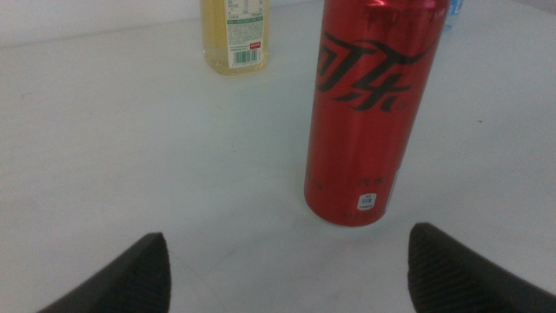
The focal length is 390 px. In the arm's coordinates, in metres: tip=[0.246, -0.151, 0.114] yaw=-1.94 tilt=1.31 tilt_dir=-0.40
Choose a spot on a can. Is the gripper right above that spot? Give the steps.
Can: pixel (369, 113)
Where the gripper would land: below the picture
Offset right in the picture ≈ 0.041 m
Offset up in the picture ≈ 0.089 m
Picture right, in the arm's axes = (cos(yaw), sin(yaw)) = (cos(-1.94), sin(-1.94)) = (-0.361, -0.933)
Picture up, in the arm's axes = (-sin(yaw), cos(yaw)) = (0.933, -0.361)
Move = offset right · picture right + offset up · picture up = 0.041 · (-0.361, -0.933) + 0.089 · (0.933, -0.361) = (0.068, -0.070) m
Goal = tip + move = (0.246, -0.151) + (0.068, -0.070) = (0.314, -0.221) m
Length of the move = √(0.068² + (-0.070)²) = 0.098 m
Lined up (within 0.02 m)? 0.098 ≥ 0.02, so no
